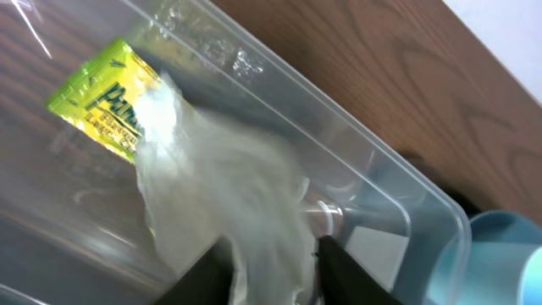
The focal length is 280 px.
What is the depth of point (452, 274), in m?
0.145
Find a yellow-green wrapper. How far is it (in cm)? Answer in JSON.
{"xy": [93, 101], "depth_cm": 15.6}
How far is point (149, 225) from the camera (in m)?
0.177
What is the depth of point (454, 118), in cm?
30.4
